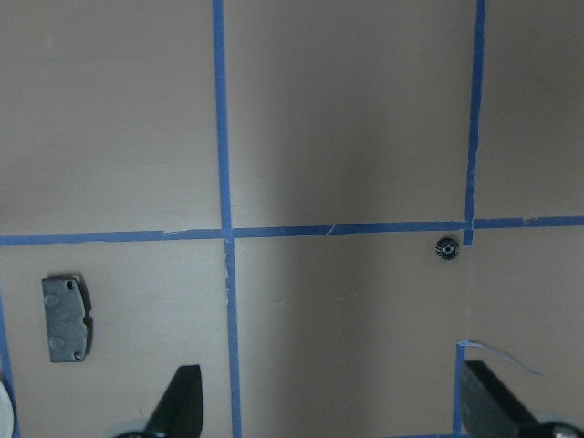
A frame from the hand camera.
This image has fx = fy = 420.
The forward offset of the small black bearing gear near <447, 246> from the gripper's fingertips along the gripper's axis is 268 mm.
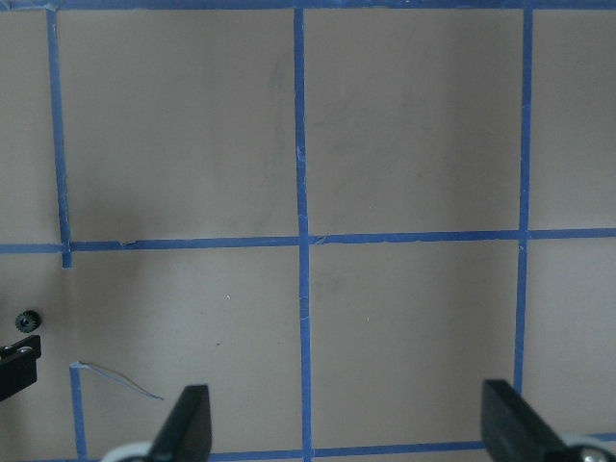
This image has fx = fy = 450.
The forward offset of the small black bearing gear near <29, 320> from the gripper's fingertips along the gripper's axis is 294 mm.
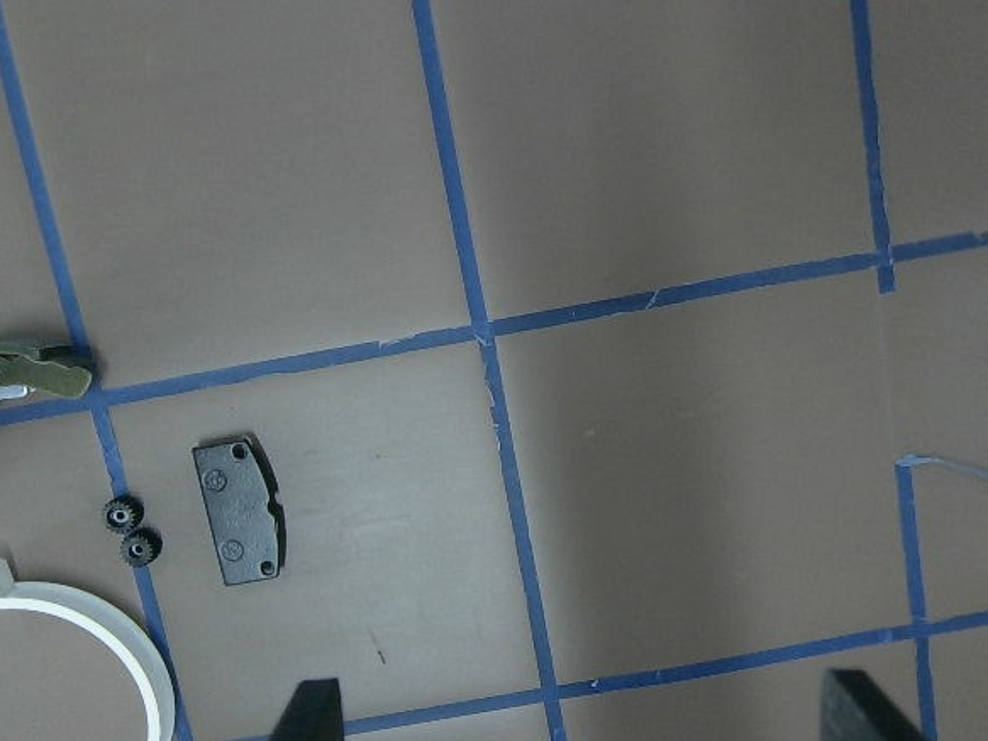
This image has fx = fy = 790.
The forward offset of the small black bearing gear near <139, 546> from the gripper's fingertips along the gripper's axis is 318 mm.
